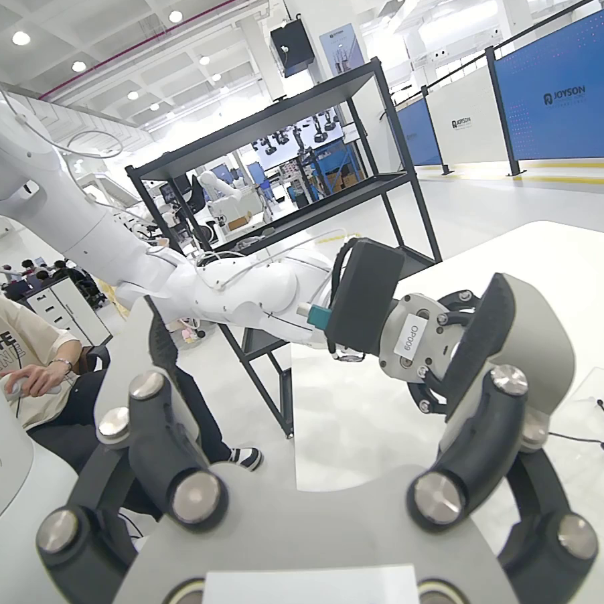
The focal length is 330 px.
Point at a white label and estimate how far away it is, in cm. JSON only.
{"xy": [384, 590], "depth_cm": 4.5}
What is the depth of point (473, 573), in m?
0.048
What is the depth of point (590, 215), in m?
1.547
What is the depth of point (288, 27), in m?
2.904
